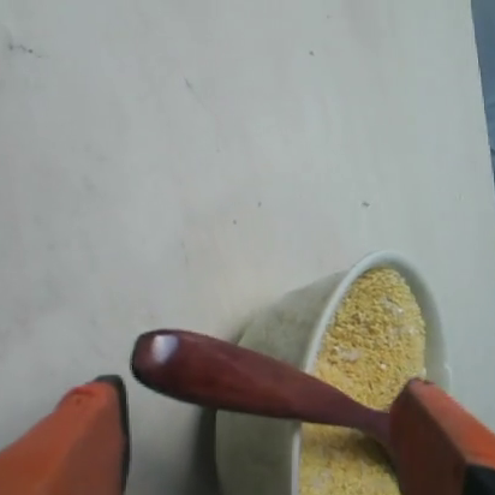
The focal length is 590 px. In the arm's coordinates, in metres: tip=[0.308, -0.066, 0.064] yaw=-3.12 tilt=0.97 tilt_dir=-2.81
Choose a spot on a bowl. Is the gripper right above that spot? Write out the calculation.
Bowl: at (256, 447)
Where the gripper would land: (218, 405)
Error right in the image ≈ 0.037 m
Error up in the image ≈ -0.027 m
Image right, in the arm's axes = (cos(yaw), sin(yaw)) = (cos(-3.12), sin(-3.12)) = (-1.000, -0.022)
Image up, in the arm's axes = (-sin(yaw), cos(yaw)) = (0.022, -1.000)
Move = error right × image right + error up × image up = 0.037 × (-1.000, -0.022) + (-0.027) × (0.022, -1.000) = (-0.038, 0.026) m
Goal = tip + move = (0.308, -0.066) + (-0.038, 0.026) = (0.270, -0.040) m
Distance to move = √((-0.038)² + 0.026²) = 0.046 m
Lined up (within 0.02 m)? 0.046 ≥ 0.02, so no
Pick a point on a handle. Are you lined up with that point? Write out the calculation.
Handle: at (200, 369)
Where the gripper would land: (218, 405)
Error right in the image ≈ -0.006 m
Error up in the image ≈ 0.009 m
Image right, in the arm's axes = (cos(yaw), sin(yaw)) = (cos(-3.12), sin(-3.12)) = (-1.000, -0.022)
Image up, in the arm's axes = (-sin(yaw), cos(yaw)) = (0.022, -1.000)
Move = error right × image right + error up × image up = -0.006 × (-1.000, -0.022) + 0.009 × (0.022, -1.000) = (0.006, -0.009) m
Goal = tip + move = (0.308, -0.066) + (0.006, -0.009) = (0.314, -0.075) m
Distance to move = √(0.006² + (-0.009)²) = 0.011 m
Lined up (within 0.02 m)? 0.011 < 0.02, so yes
